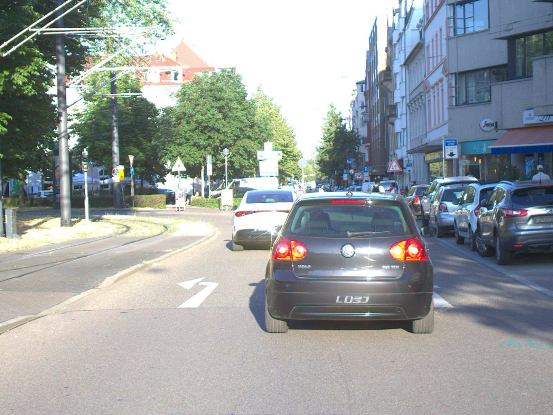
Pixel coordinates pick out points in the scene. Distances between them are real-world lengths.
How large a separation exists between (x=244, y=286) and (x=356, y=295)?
7.14 metres

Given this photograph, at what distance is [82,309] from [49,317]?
114 centimetres

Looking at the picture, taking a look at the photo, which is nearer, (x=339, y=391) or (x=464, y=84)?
(x=339, y=391)

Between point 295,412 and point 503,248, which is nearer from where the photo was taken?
point 295,412

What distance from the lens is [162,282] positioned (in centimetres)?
1943

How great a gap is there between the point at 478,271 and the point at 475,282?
2608mm

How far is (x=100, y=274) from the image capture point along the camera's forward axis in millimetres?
20348

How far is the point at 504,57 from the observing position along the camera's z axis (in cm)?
6350

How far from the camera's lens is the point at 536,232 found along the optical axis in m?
22.0

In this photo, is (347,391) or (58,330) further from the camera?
(58,330)

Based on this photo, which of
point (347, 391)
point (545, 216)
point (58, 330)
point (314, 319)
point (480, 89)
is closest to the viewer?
point (347, 391)

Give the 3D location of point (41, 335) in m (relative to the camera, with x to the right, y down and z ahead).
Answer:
(-2.48, 1.34, 12.49)

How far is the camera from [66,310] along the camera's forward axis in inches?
604

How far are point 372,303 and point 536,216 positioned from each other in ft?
37.1

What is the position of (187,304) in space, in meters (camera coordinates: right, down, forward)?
(-1.17, 1.27, 15.60)

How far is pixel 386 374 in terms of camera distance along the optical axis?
32.2 ft

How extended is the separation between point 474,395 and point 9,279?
12.4 metres

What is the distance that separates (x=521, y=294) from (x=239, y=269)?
21.2 feet

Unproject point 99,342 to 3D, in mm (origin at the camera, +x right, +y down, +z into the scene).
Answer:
(-1790, 1353, 11973)

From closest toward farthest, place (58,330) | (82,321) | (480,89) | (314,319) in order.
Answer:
(314,319)
(58,330)
(82,321)
(480,89)

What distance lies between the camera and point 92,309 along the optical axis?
15325 mm

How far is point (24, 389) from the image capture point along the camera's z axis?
9.28 metres

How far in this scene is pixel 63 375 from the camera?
9.92 meters
